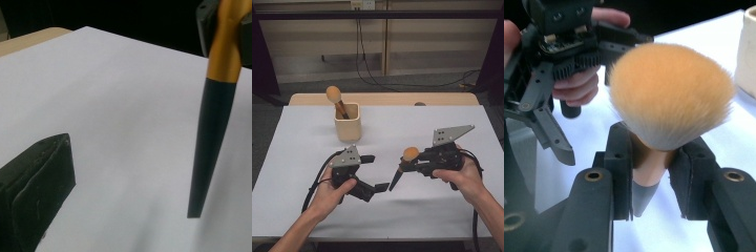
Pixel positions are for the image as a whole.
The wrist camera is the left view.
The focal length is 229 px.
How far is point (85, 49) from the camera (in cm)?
45.3
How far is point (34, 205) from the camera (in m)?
0.066
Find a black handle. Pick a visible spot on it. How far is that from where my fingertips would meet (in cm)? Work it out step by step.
Where the fingertips would meet: pixel (178, 141), depth ≈ 11.4 cm
Black handle: pixel (209, 152), depth ≈ 12.9 cm
Ahead = object depth - fingertip depth = 12.9 - 11.4 = 1.5 cm
Right of the fingertips ≈ 1.9 cm
Down from the fingertips ≈ 0.8 cm
Distance = sqrt(ahead^2 + right^2 + down^2) = sqrt(1.5^2 + 1.9^2 + 0.8^2) = 2.5 cm
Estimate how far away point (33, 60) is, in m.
0.390
